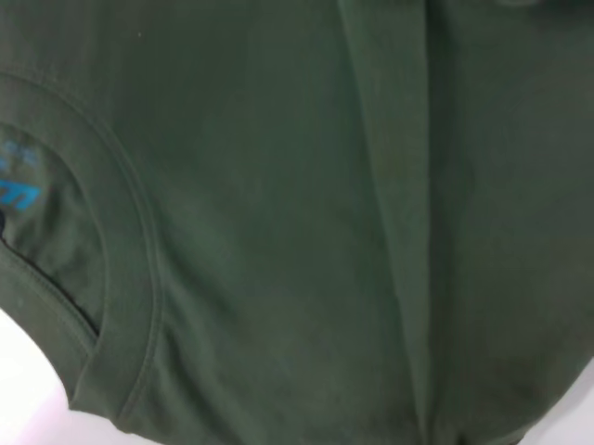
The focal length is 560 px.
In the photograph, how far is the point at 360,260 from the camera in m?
0.215

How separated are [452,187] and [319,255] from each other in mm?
56

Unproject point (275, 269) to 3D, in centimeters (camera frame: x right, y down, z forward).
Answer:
(-1.1, 1.8, 22.2)

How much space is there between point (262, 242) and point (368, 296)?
47mm

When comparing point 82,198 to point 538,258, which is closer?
point 538,258

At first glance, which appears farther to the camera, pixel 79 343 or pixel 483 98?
pixel 79 343

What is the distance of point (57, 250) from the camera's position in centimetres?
24.6

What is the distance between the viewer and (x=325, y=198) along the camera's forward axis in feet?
0.709

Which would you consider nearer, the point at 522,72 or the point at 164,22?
the point at 522,72

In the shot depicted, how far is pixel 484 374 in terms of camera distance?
0.680ft

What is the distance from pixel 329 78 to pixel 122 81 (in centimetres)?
8.8

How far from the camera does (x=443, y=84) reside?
7.94 inches

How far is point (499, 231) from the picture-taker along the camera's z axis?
0.202 m

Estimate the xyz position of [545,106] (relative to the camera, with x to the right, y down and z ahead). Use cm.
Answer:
(8.3, -4.1, 19.4)

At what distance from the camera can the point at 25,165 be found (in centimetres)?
24.5

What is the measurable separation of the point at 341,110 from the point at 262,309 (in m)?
0.083

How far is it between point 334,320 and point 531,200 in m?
0.084

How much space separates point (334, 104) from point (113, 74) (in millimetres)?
95

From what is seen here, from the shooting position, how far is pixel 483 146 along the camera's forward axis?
0.657ft

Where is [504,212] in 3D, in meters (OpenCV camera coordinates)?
(0.072, -0.004, 0.201)

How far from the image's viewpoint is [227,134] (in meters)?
0.224
